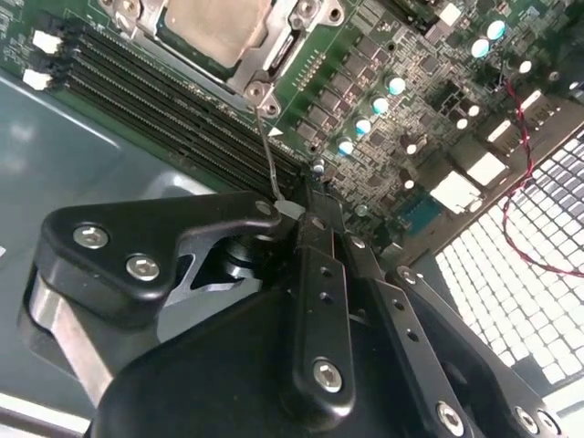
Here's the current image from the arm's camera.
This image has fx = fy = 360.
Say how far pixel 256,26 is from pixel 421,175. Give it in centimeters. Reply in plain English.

The distance from pixel 256,26 to pixel 421,175 is 12 centimetres.

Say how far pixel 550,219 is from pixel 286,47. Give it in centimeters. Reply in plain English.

The distance from pixel 550,219 to pixel 286,47 is 14 centimetres.

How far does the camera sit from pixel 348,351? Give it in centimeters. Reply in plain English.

Pixel 348,351 is at a depth of 7 centimetres.

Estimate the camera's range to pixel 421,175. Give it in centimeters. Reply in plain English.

The image puts pixel 421,175 at a depth of 21 centimetres.

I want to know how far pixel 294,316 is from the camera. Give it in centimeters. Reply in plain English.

Looking through the camera, pixel 294,316 is about 7 centimetres away.

